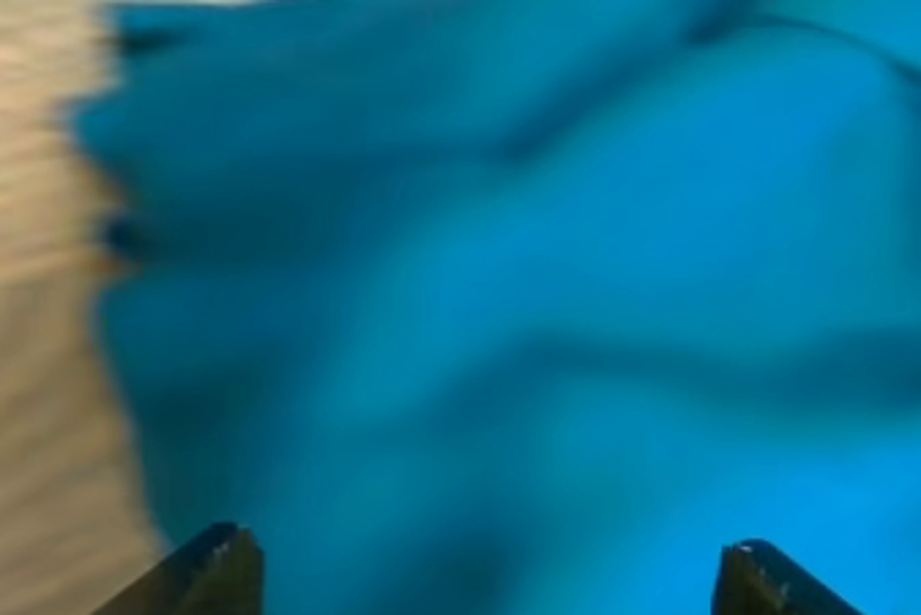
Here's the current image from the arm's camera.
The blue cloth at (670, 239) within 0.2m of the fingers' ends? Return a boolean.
true
